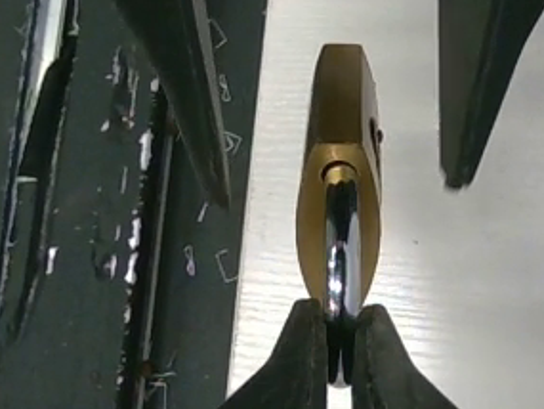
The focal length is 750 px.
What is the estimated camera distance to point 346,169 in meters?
0.143

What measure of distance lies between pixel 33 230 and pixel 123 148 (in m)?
0.052

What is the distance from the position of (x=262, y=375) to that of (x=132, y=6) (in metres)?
0.069

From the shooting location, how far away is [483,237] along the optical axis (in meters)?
0.272

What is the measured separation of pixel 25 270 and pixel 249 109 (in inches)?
4.55

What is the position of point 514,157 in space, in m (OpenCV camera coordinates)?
(0.091, -0.018, 0.274)

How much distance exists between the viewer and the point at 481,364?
26.6 centimetres

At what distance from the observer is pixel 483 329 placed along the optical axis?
267 millimetres

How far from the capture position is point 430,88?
0.287 m

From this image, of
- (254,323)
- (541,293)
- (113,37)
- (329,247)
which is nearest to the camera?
(329,247)

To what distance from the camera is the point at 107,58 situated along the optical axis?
1.082ft

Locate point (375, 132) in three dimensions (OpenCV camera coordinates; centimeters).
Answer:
(2.2, -1.5, 15.9)

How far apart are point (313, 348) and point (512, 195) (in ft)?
0.588

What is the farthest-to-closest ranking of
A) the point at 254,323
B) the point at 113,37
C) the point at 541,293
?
the point at 113,37 > the point at 254,323 > the point at 541,293

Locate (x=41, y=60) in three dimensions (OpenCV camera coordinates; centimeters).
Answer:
(-9.9, -6.2, 33.7)

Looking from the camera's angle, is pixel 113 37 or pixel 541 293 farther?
pixel 113 37

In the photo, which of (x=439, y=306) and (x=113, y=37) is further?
(x=113, y=37)

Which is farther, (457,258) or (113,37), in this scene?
(113,37)

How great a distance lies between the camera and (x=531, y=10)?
0.457 feet

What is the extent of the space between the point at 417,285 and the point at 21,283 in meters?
0.165

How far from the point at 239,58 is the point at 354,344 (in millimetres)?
229

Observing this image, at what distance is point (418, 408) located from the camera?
3.51 inches

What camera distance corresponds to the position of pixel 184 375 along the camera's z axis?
1.038ft
